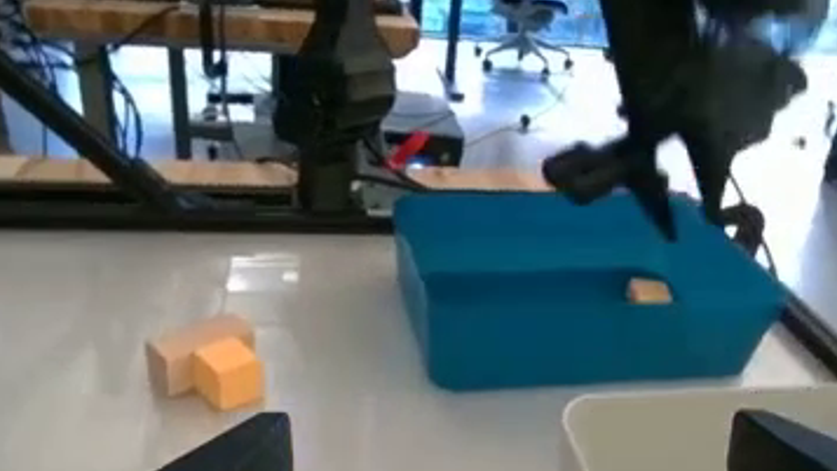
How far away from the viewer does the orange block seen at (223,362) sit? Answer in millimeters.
~450 mm

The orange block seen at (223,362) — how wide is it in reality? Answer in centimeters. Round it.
~4 cm

